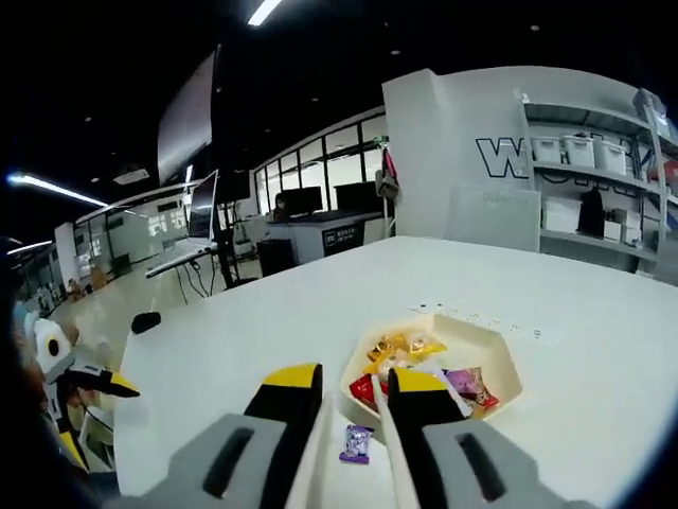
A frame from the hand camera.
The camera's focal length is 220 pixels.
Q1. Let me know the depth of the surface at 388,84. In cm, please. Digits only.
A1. 204.4

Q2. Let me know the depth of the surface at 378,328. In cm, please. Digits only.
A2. 31.0

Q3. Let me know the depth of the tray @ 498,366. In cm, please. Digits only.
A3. 21.3

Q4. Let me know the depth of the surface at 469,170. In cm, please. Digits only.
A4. 200.5

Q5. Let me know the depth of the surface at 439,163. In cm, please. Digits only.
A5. 209.3

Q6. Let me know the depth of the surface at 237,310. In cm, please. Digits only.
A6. 46.2

